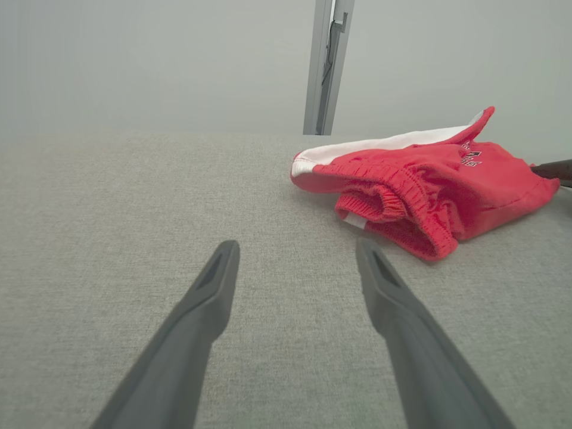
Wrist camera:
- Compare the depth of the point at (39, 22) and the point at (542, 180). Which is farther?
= point at (39, 22)
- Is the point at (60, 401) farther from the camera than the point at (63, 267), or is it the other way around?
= point at (63, 267)
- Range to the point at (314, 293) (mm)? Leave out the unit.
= 181
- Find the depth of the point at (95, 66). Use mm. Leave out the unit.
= 598
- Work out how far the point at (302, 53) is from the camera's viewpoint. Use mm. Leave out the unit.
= 608
